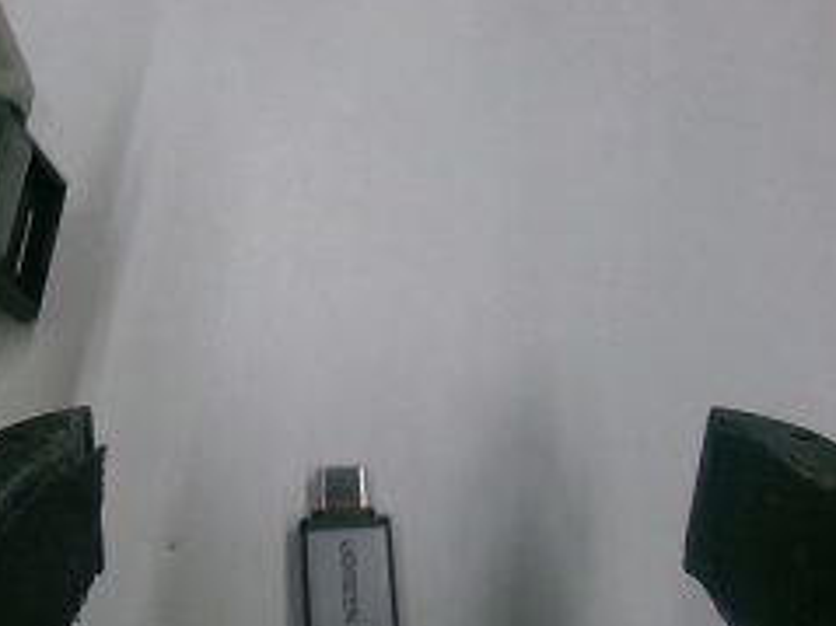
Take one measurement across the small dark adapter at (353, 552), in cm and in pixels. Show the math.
True span ≈ 1.4 cm
Edge pixels: (302, 555), (389, 551)
Span in the image = √((389 - 302)² + (555 - 551)²) = 87 px
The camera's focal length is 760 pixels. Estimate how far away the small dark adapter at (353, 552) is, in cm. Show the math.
Distance from the camera = focal length · true span / span in the image = 760 · 1.4 / 87 = 12.2 cm
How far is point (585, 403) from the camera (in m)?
0.135
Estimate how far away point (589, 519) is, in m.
0.129
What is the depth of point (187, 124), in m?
0.147
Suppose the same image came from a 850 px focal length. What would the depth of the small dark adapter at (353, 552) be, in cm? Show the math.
Distance from the camera = focal length · true span / span in the image = 850 · 1.4 / 87 = 13.7 cm
